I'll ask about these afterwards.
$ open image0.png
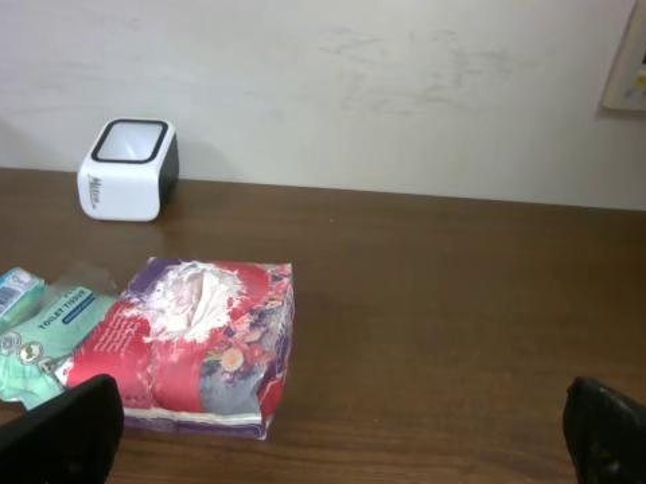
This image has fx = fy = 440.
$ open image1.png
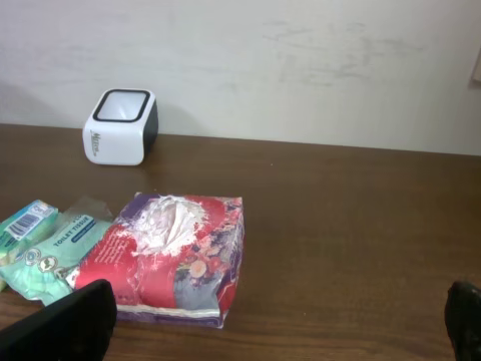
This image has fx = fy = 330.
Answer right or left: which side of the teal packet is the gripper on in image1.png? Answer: right
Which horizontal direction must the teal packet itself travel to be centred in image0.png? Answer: right
